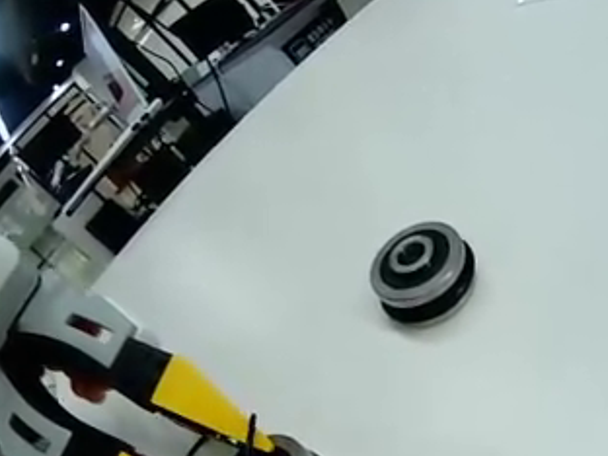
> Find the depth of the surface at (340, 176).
29.5 cm
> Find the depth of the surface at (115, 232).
365.3 cm
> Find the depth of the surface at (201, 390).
13.1 cm
